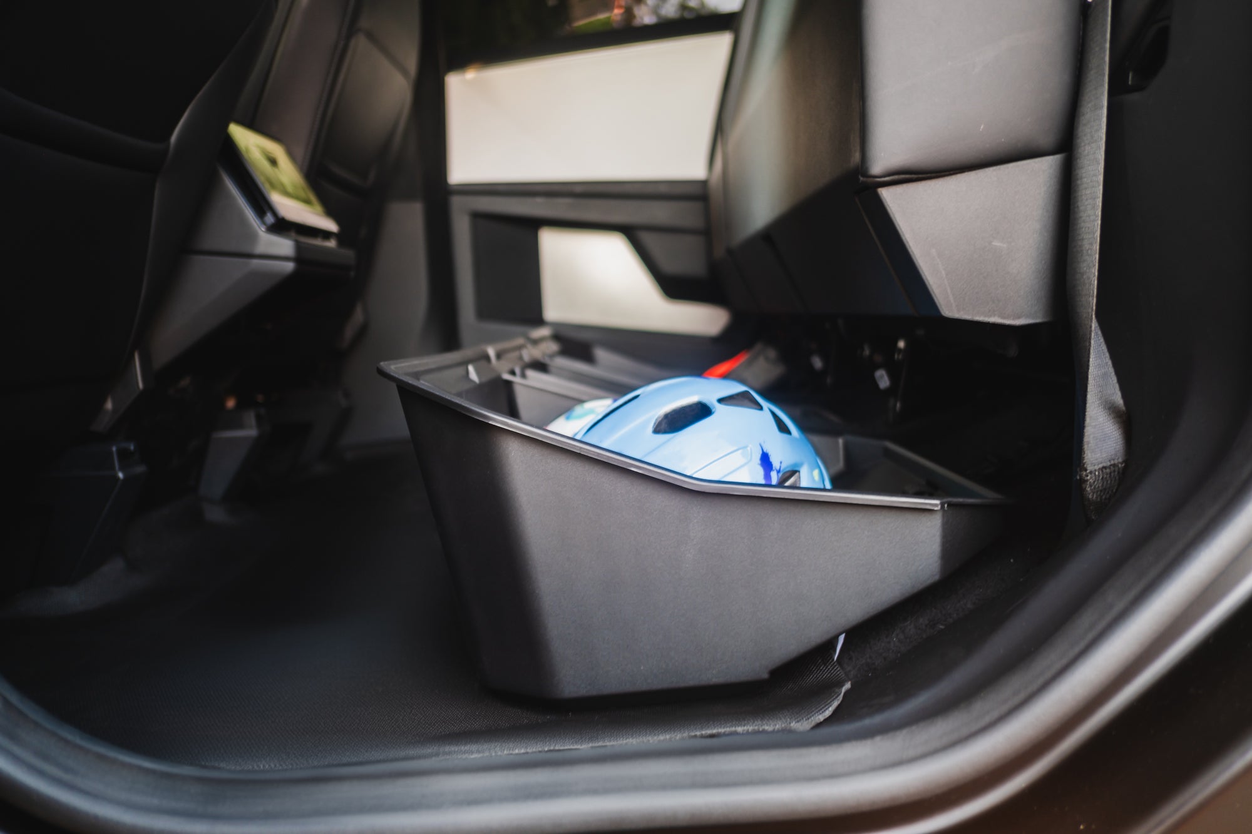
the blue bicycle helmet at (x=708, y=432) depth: 78.9 cm
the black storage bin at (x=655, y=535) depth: 63.4 cm
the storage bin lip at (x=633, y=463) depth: 61.4 cm
